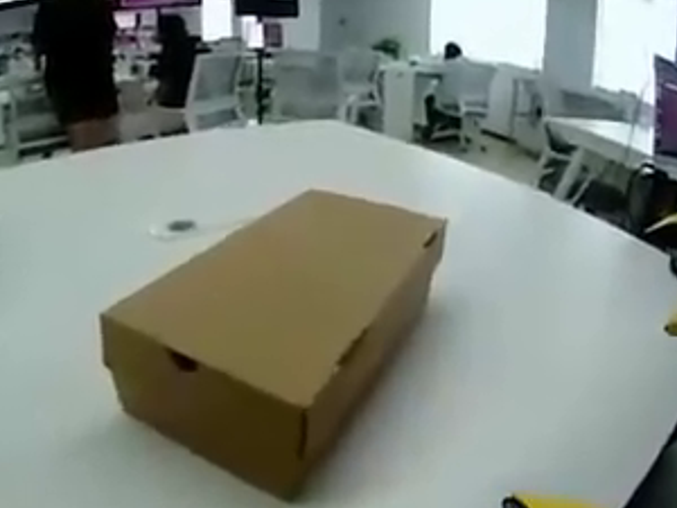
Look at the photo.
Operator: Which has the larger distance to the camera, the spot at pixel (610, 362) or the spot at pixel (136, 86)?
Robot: spot at pixel (136, 86)
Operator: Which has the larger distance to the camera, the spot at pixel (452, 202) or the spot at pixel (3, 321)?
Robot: spot at pixel (452, 202)
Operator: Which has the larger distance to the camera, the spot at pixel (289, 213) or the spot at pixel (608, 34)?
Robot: spot at pixel (608, 34)
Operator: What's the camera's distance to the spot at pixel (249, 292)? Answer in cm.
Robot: 32.0
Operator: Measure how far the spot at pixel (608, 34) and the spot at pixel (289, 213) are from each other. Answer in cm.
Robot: 514.6
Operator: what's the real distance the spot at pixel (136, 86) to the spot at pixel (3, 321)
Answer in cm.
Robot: 295.0
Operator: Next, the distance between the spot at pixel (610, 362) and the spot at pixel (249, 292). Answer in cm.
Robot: 37.4
